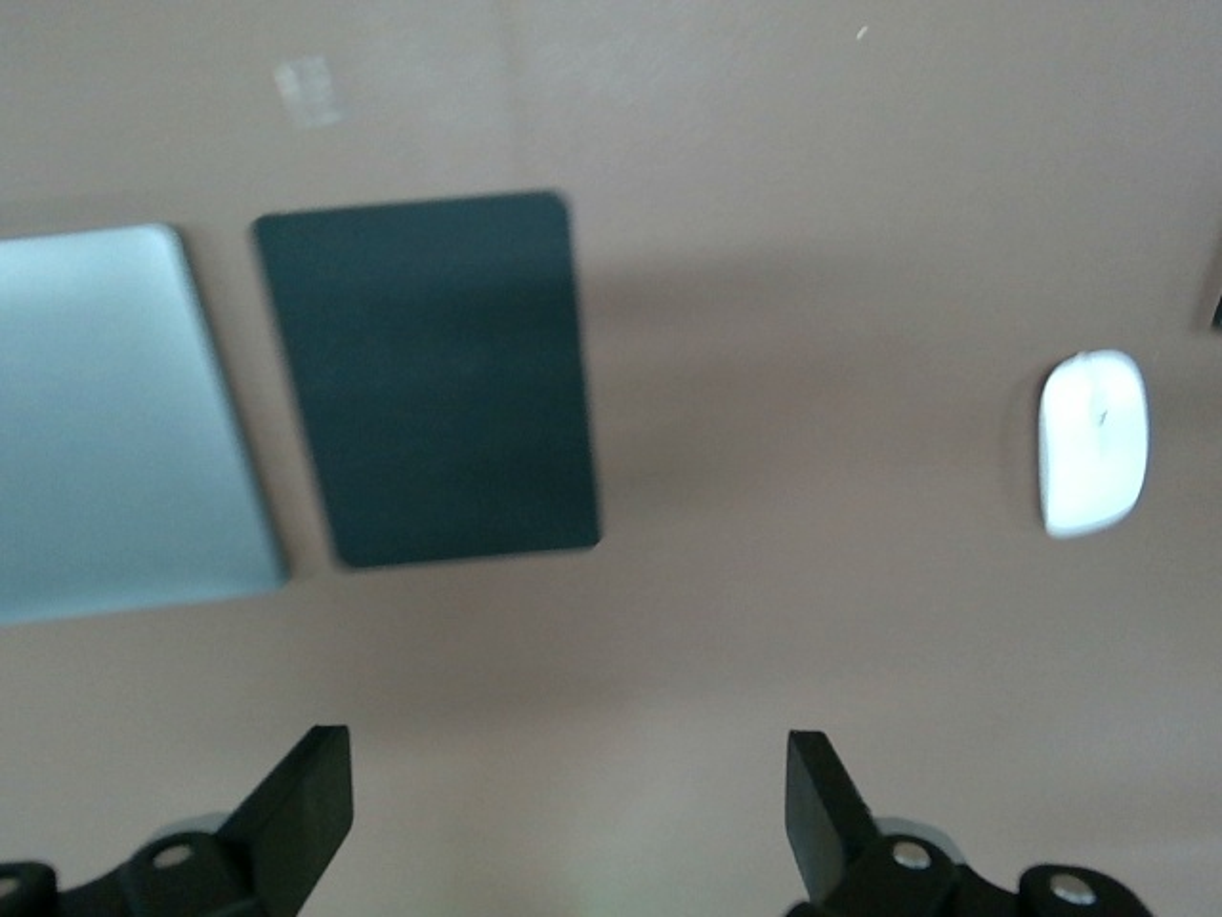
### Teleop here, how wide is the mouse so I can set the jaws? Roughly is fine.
Approx. 3 inches

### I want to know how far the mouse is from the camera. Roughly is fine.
Approx. 17 inches

